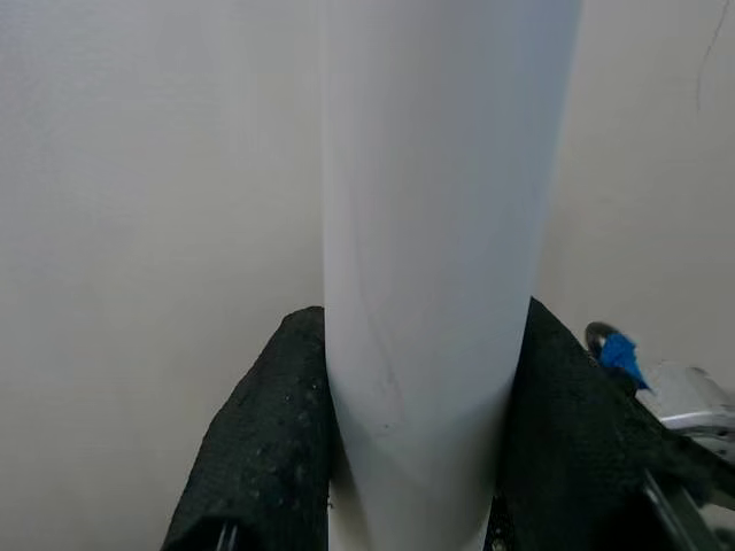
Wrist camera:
The leg located at 443,230 is how far from the camera (mm)? 57
In this picture, how far from the camera is the surface at 377,491 (mm)? 75
What distance separates the surface at 461,274 from the camera (mm)? 59
Measure the leg located at 443,230 to the surface at 528,223, straight line. (in mm) 14
What's the distance from my viewpoint to the surface at 543,158 (mm)? 61
